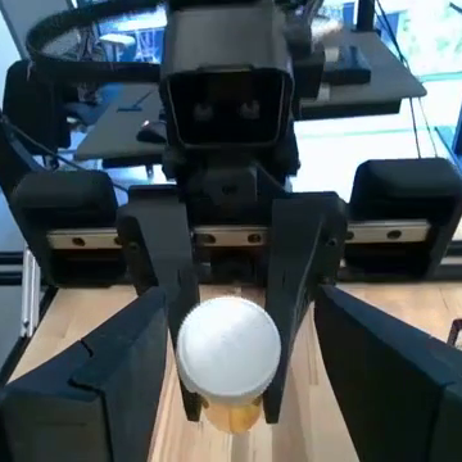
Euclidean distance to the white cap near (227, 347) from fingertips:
13 mm
